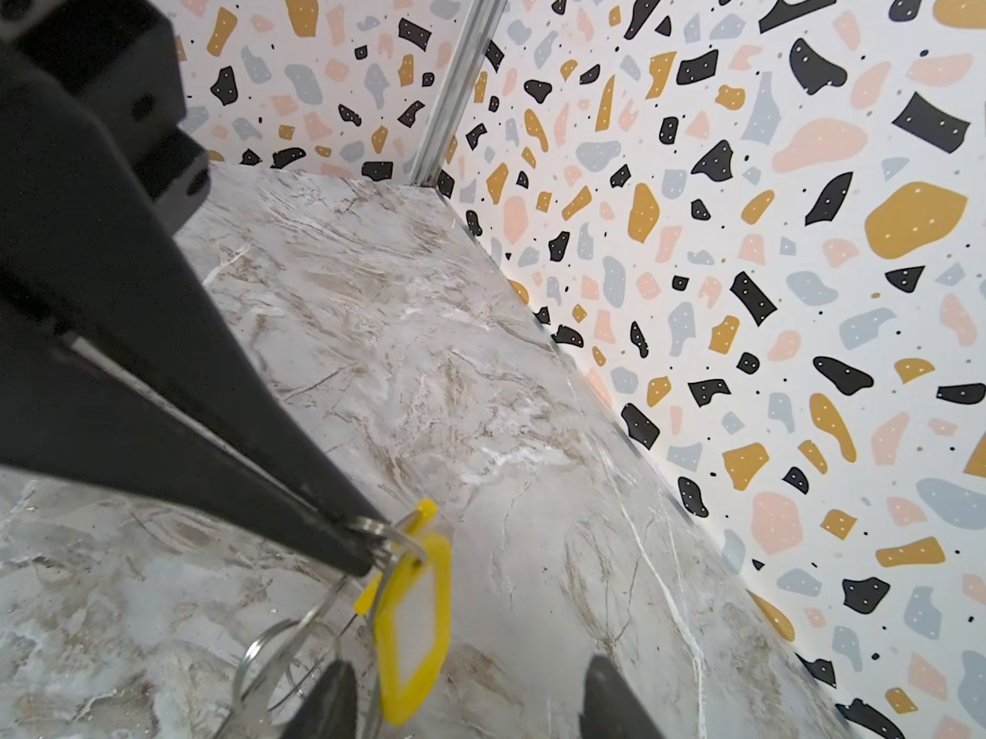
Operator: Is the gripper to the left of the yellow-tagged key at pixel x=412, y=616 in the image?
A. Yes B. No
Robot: B. No
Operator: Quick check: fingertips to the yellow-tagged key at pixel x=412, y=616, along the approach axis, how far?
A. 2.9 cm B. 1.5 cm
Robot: B. 1.5 cm
